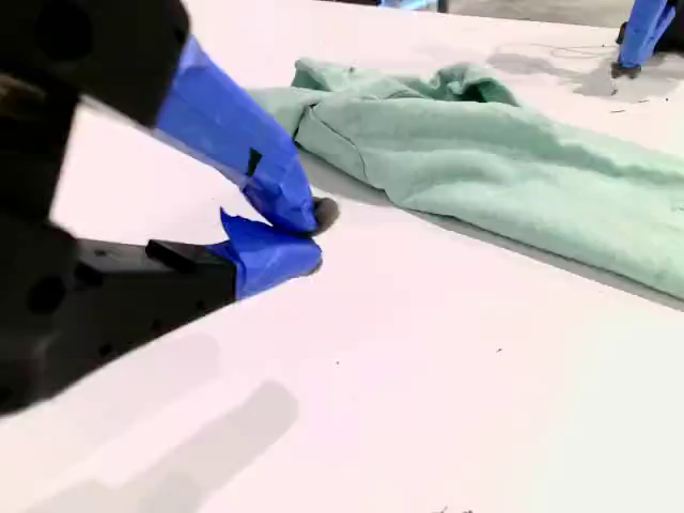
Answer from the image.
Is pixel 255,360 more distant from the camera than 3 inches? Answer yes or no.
yes
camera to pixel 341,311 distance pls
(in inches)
6.4
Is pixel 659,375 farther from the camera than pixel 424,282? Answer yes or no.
no
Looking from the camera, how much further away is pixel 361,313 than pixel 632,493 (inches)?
1.9
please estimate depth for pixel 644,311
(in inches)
6.4
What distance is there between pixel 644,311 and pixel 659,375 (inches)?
1.2
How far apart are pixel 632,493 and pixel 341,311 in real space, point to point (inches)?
3.8
